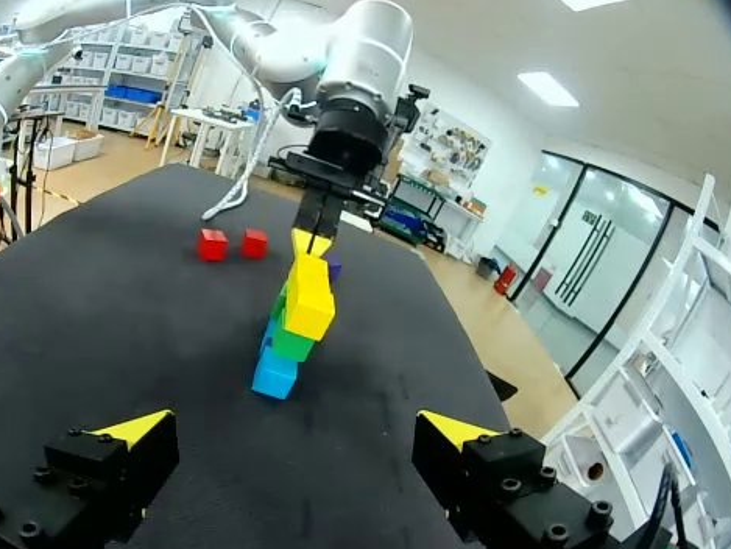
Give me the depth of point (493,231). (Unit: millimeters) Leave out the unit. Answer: 4944
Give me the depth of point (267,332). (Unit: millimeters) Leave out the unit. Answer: 297
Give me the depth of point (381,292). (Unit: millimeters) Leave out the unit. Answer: 554
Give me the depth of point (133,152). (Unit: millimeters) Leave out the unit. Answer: 2825
